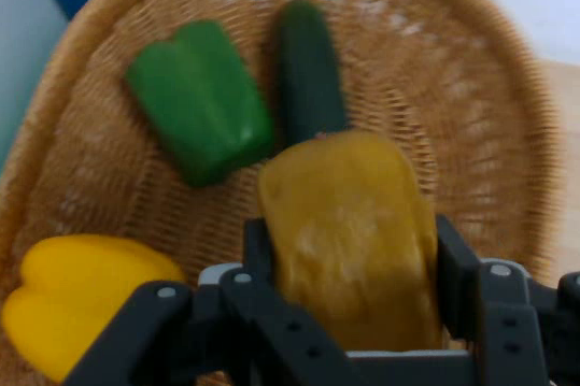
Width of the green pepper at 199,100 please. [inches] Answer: About 2.4 in.
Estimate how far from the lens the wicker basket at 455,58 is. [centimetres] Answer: Looks like 36.4 cm.
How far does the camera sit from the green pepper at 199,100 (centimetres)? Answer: I'd say 34.6 cm.
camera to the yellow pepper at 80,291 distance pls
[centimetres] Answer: It's 30.0 cm away.
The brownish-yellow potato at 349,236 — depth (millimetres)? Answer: About 167 mm from the camera.
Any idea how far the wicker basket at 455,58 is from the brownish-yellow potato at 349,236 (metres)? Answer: About 0.232 m.
